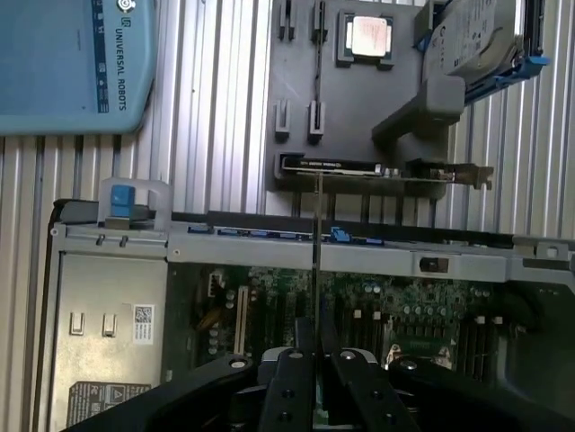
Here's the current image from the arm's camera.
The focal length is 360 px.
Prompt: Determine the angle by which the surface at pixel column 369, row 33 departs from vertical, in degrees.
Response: 87 degrees

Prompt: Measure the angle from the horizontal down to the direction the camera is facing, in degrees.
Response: 86 degrees

